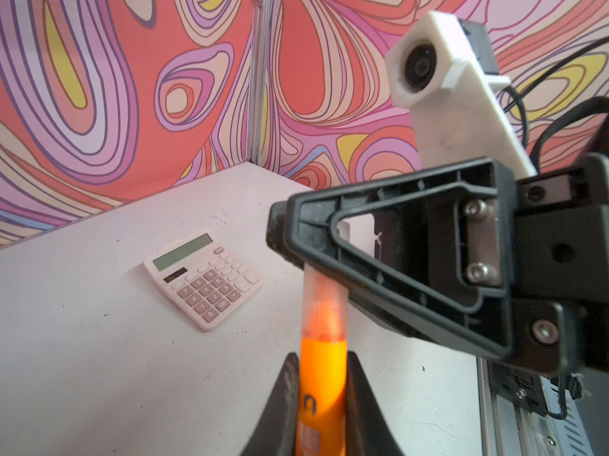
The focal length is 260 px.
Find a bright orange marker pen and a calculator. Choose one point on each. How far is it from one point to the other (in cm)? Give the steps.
Bright orange marker pen: pixel (321, 413), depth: about 6.8 cm
Calculator: pixel (201, 274), depth: about 39.9 cm
Difference in the image plane: about 18.4 cm
Depth difference = 39.9 - 6.8 = 33.1 cm
Distance = sqrt(difference in the image plane^2 + depth difference^2) = sqrt(18.4^2 + 33.1^2) = 37.9 cm
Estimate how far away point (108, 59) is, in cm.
46.7
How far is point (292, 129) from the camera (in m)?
0.811
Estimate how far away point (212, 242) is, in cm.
45.1
